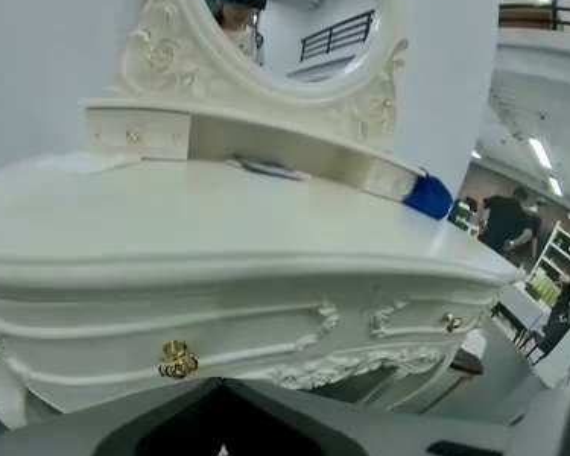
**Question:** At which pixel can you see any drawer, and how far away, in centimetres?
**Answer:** (193, 330), 13.9 cm

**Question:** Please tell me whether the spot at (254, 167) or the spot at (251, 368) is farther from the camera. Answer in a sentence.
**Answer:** That would be the spot at (254, 167).

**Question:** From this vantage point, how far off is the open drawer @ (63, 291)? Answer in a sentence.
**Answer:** I can't find the open drawer in this picture.

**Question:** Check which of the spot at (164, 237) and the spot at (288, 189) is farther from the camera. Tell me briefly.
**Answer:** Looks like the spot at (288, 189).

